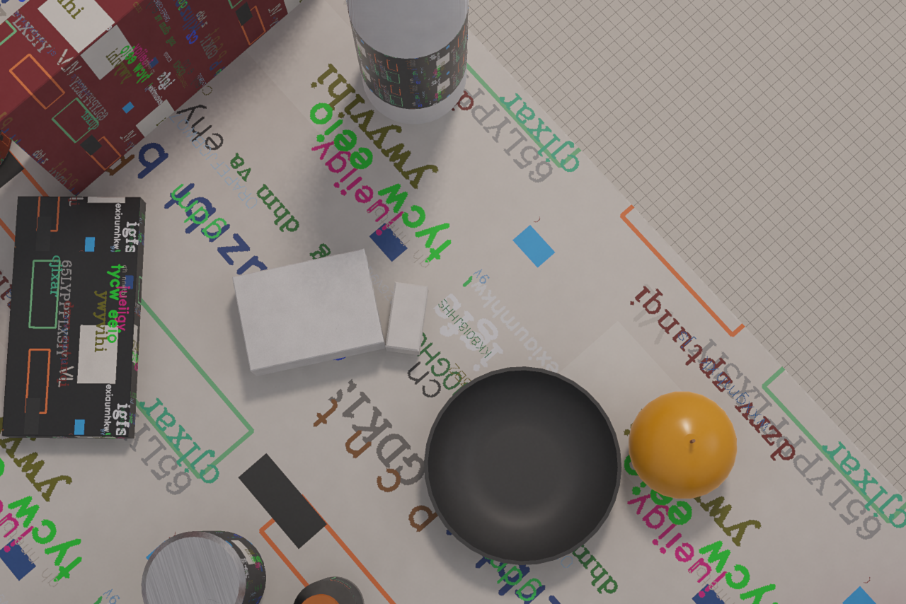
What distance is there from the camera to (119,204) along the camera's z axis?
3.484 feet

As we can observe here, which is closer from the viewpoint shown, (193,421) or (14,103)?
(14,103)

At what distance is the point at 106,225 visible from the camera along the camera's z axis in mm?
1059

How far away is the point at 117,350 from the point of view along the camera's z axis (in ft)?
3.417

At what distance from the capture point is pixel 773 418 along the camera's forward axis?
105.3cm

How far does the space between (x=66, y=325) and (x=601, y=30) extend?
1.092 m

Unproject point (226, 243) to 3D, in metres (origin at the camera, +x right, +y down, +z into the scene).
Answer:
(-0.186, -0.048, 1.078)

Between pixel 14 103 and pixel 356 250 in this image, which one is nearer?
pixel 14 103

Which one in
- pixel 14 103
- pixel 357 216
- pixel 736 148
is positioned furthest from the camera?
pixel 736 148

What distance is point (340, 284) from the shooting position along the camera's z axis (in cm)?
103.6

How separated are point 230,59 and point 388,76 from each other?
17.9 centimetres

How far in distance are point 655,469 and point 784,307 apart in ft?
3.014

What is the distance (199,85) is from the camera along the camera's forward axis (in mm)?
1093

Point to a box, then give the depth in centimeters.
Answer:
[74, 317], 104.6 centimeters

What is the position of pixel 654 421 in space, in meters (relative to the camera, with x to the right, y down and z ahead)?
(0.152, 0.090, 0.988)

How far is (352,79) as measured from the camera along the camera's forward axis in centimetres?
110.2

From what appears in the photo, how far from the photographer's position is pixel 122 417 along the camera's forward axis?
1.032m

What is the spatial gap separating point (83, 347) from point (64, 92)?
217 millimetres
